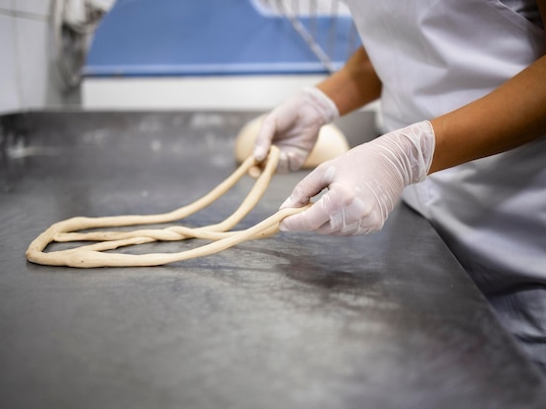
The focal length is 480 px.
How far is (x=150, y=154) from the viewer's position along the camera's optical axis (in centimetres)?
147

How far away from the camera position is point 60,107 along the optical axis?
5.79 ft

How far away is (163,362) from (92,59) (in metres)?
1.51

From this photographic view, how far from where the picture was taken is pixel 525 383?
0.37 meters

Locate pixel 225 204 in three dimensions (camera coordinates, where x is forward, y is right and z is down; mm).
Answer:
(939, -93, 0)

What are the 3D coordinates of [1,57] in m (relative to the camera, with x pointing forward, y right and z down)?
(1.38, -0.79, -0.43)

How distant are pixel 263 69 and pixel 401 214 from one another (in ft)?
3.08

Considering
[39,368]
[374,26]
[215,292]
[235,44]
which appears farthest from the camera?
[235,44]

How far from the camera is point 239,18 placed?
1.61m

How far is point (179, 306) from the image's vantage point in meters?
0.49

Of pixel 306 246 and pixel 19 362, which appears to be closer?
pixel 19 362

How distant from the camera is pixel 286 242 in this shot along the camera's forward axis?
0.71 metres

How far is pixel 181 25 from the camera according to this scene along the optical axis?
162 centimetres

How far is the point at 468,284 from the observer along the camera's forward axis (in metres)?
0.56

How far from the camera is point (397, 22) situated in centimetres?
80

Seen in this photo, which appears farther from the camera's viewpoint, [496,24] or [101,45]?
[101,45]

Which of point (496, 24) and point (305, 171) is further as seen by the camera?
point (305, 171)

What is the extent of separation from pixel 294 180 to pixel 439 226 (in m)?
0.43

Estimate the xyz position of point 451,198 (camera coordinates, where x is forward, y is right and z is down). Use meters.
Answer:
(0.84, 0.31, -0.01)

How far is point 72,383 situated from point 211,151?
1.21m

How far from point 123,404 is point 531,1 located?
753 mm

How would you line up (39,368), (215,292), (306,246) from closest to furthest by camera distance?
(39,368)
(215,292)
(306,246)

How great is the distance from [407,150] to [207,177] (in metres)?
0.64
